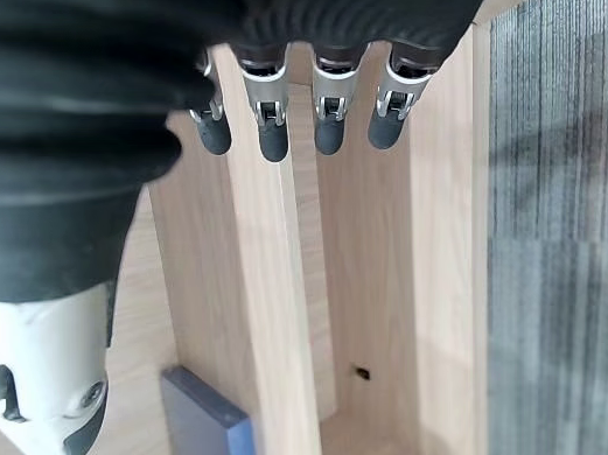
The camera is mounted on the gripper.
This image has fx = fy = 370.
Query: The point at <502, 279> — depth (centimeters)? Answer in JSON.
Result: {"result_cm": 67.2}
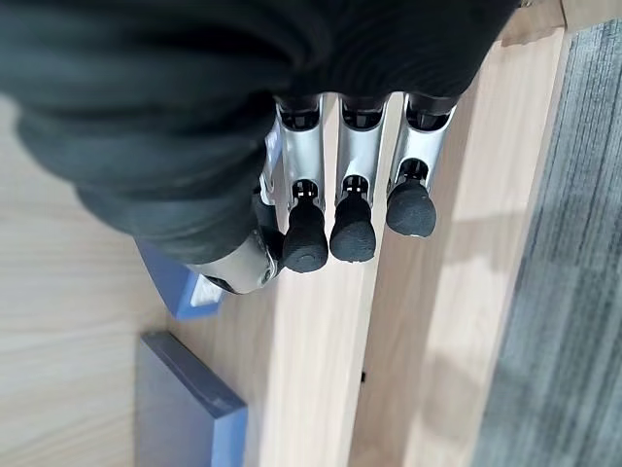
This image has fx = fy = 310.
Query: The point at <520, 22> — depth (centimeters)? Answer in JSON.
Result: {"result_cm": 40.4}
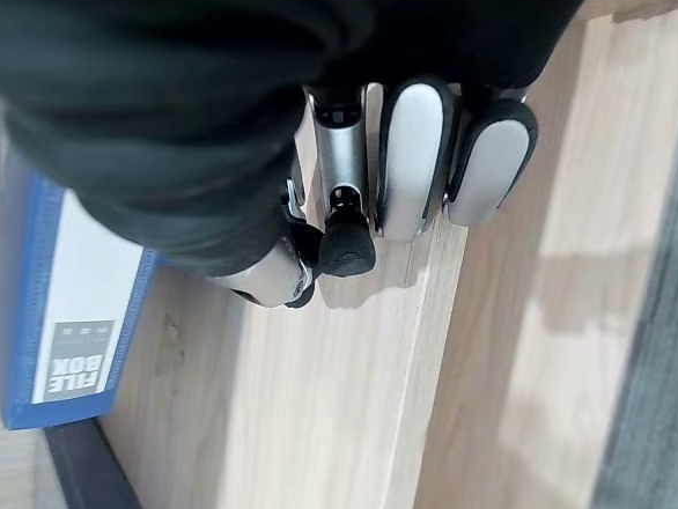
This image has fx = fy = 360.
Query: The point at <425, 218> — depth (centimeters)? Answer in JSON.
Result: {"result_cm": 11.0}
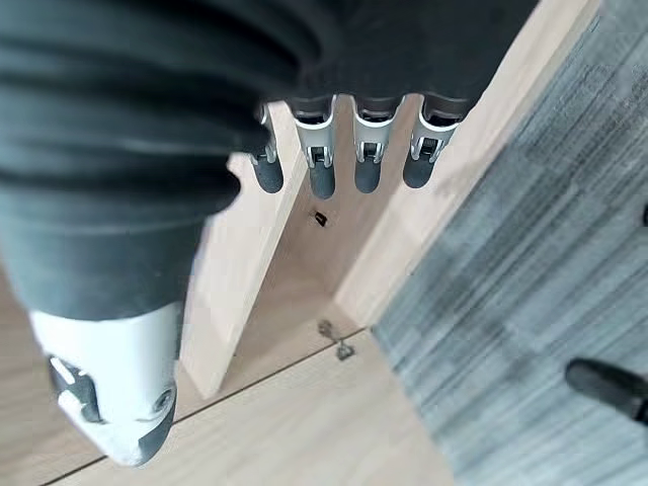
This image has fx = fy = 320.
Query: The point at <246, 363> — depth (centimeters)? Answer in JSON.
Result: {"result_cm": 53.5}
